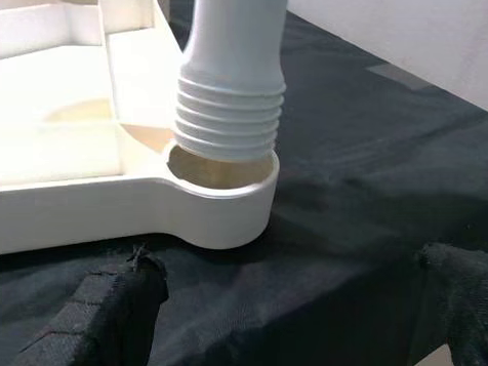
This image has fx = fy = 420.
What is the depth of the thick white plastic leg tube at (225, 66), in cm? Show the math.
Physical span ≈ 3.6 cm
Endpoints: (184, 63), (280, 70)
Span in the image = √((280 − 184)² + (70 − 63)²) = 96 px
Distance = focal length × physical span / span in the image = 420 × 3.6 / 96 = 15.8 cm
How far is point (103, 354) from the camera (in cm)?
6.8
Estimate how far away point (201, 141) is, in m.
0.17
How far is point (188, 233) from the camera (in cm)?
18.7
